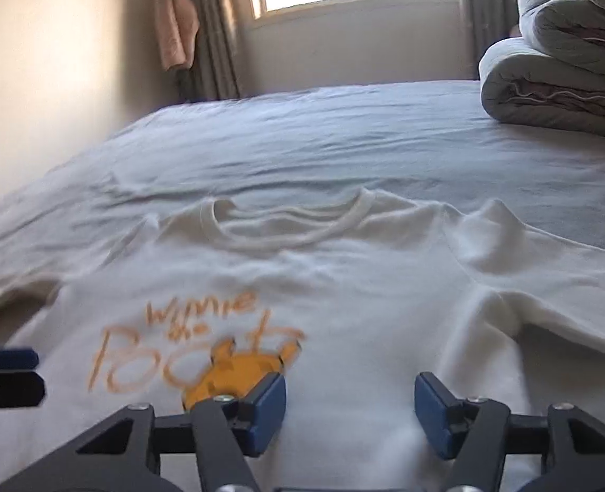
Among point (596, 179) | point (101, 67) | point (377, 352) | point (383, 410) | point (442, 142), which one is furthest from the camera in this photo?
point (101, 67)

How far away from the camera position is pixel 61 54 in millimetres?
1688

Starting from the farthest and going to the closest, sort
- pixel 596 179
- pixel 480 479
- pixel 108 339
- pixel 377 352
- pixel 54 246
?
pixel 54 246 > pixel 596 179 > pixel 108 339 > pixel 377 352 > pixel 480 479

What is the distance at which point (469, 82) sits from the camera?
1117 mm

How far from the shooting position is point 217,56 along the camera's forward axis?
7.745 feet

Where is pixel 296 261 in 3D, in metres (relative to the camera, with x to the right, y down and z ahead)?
(-0.004, 0.010, 0.268)

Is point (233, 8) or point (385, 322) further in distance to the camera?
point (233, 8)

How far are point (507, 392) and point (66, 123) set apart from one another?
2.30 m

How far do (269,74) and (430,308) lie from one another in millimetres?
2585

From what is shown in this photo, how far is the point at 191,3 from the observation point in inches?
84.03

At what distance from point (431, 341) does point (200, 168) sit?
0.50m

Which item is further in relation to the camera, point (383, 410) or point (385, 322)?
point (385, 322)

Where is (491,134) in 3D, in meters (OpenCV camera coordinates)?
(0.263, -0.165, 0.499)

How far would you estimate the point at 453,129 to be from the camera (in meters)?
0.55

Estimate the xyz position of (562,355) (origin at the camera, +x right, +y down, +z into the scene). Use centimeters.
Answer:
(11.8, 4.8, 14.6)

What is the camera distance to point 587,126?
490 millimetres

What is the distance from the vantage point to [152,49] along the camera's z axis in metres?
2.32

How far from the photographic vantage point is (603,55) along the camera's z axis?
0.42 meters

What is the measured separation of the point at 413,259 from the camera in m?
0.24

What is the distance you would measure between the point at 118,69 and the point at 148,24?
44.9 centimetres

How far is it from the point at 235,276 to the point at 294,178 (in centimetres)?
20.6

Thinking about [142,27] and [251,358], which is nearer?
[251,358]

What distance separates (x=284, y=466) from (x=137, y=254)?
0.26m
